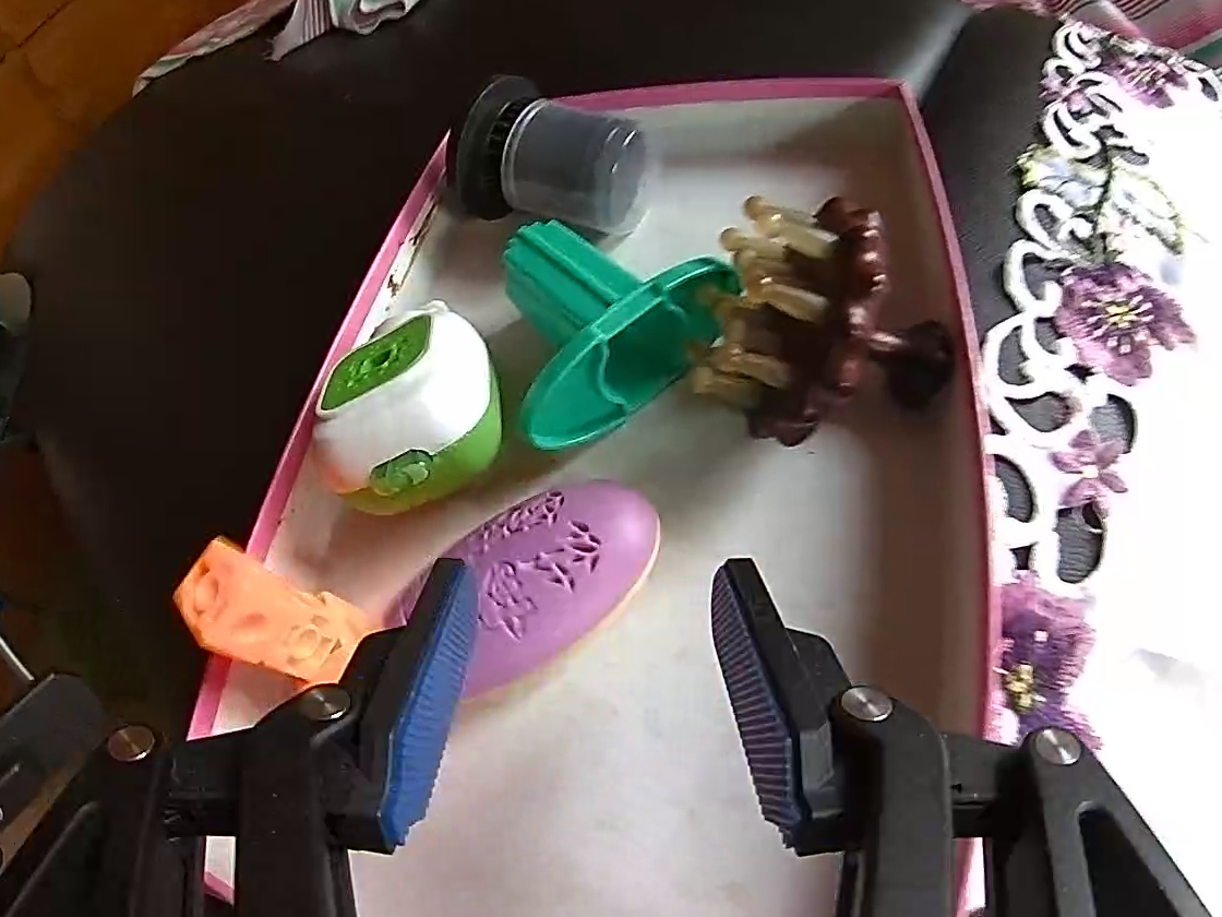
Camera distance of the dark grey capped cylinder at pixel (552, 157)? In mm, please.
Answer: 220 mm
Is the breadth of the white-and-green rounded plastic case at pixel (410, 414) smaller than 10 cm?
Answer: yep
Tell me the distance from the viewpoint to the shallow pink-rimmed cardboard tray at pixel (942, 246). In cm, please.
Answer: 17 cm
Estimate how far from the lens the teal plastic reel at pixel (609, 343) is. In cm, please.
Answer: 18 cm
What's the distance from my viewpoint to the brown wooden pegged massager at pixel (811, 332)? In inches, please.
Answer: 6 in
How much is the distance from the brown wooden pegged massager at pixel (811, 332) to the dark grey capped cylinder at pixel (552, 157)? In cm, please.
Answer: 12 cm
